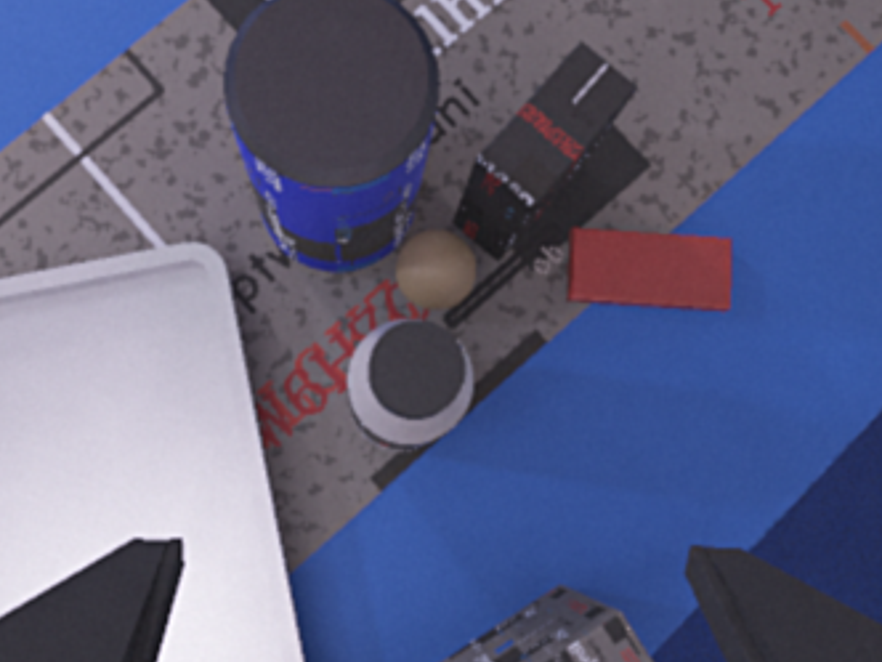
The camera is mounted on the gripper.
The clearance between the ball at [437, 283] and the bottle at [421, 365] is 1.6 centimetres.
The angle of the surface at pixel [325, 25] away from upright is 90°.
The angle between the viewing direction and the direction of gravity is 11°.
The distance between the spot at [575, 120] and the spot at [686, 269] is 10.2 centimetres.
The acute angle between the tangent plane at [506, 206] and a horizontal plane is 90°.
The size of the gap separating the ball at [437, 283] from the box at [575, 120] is 0.7 centimetres.
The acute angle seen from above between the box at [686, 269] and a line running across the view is 3°.
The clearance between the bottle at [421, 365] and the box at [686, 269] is 6.1 centimetres.
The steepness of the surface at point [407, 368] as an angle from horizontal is 0°.
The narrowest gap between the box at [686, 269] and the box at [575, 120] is 1.4 centimetres.
